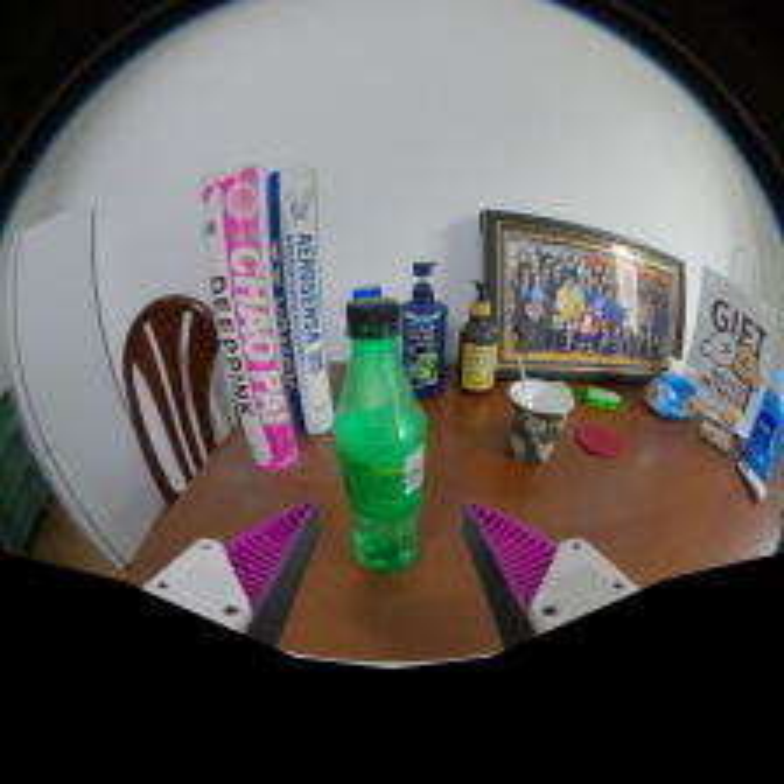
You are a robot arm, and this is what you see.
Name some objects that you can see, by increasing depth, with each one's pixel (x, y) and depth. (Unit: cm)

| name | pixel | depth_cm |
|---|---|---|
| green plastic bottle | [379, 428] | 18.0 |
| pink shuttlecock tube | [239, 278] | 27.8 |
| white blue shuttlecock tube | [292, 194] | 31.1 |
| camouflage paper cup | [537, 428] | 35.9 |
| red round coaster | [596, 439] | 42.3 |
| blue pump bottle | [425, 320] | 49.2 |
| yellow label pump bottle | [477, 341] | 51.6 |
| framed group photo | [568, 299] | 55.7 |
| brown wooden chair | [173, 344] | 58.2 |

